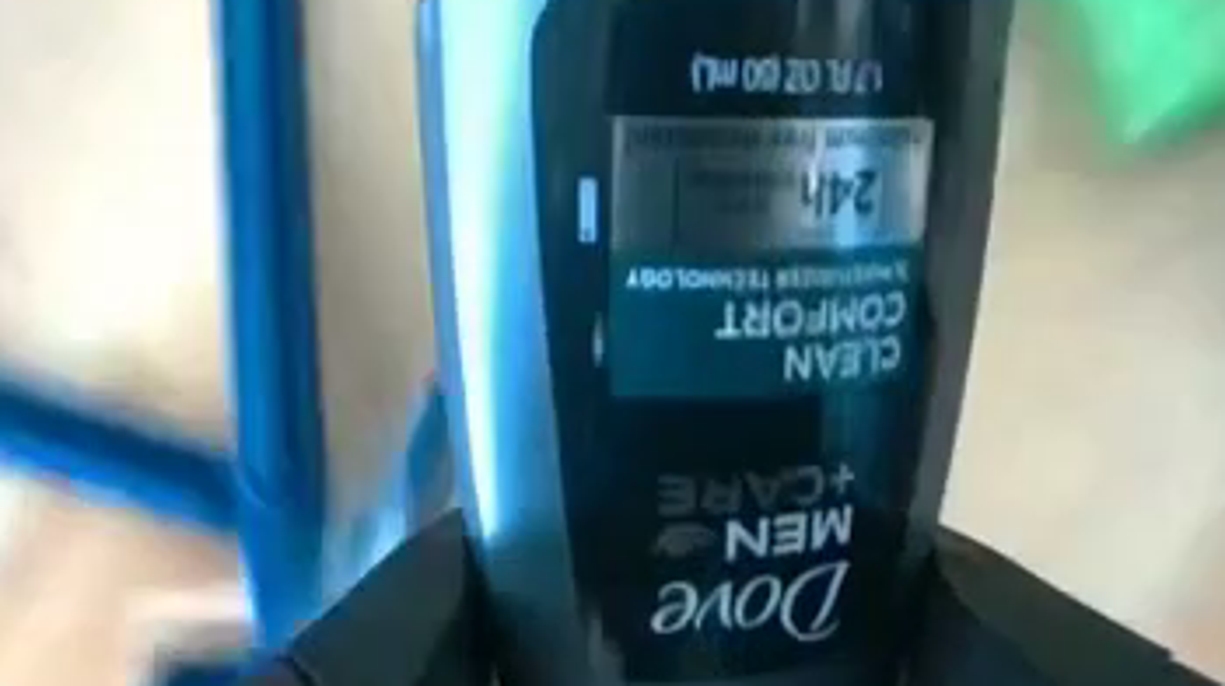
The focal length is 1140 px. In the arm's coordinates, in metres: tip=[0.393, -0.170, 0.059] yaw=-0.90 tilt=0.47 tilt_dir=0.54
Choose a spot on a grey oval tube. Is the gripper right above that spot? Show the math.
Grey oval tube: pixel (705, 250)
Where the gripper would land: (688, 561)
Error right in the picture: about -0.005 m
Error up in the picture: about 0.021 m
Picture right, in the arm's axes = (cos(yaw), sin(yaw)) = (cos(-0.90), sin(-0.90)) = (0.622, -0.783)
Picture up, in the arm's axes = (-sin(yaw), cos(yaw)) = (0.783, 0.622)
Move = error right * picture right + error up * picture up = -0.005 * (0.622, -0.783) + 0.021 * (0.783, 0.622) = (0.013, 0.017) m
Target = tip + move = (0.393, -0.170) + (0.013, 0.017) = (0.406, -0.153) m
Length of the move = sqrt(0.013^2 + 0.017^2) = 0.021 m
Lined up (within 0.02 m)? 0.021 >= 0.02, so no
